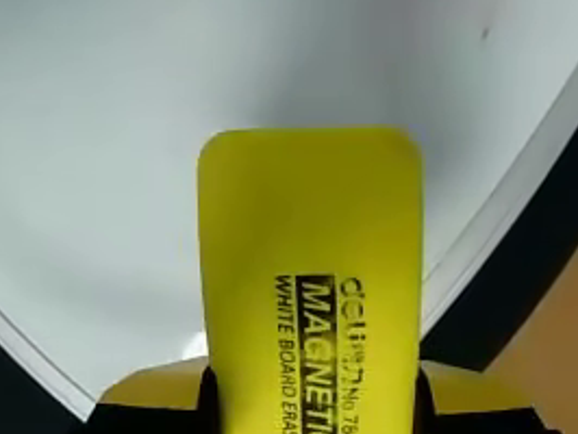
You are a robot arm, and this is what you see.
Q1. Guess how far the yellow eraser at [309, 309] is from the lens. (Unit: cm)
A1. 8.9

Q2. I need to know which of the surface at [227, 276] and the surface at [274, 103] is farther from the camera.
A2. surface at [274, 103]

Q3. Okay, the surface at [337, 315] versus the surface at [566, 74]: which one's closer to the camera?
A3. surface at [337, 315]

Q4. Report the depth value at the surface at [218, 42]. (Unit: cm)
A4. 19.1

Q5. What's the depth of the surface at [24, 274] in this frame? (Unit: cm)
A5. 20.6

Q6. Estimate the distance between the camera and the surface at [337, 90]. (Unit: cm)
A6. 19.3

